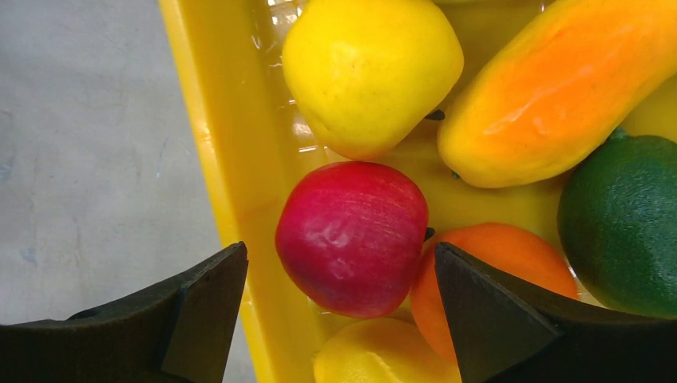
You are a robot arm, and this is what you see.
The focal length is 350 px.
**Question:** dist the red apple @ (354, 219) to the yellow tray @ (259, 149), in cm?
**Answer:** approx. 8.2 cm

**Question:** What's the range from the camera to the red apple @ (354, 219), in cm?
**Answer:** approx. 14.1 cm

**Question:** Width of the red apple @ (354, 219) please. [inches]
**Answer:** approx. 2.5 in

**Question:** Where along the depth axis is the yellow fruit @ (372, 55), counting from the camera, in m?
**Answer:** approx. 0.123 m

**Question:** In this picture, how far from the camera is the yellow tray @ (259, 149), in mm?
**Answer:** approx. 195 mm

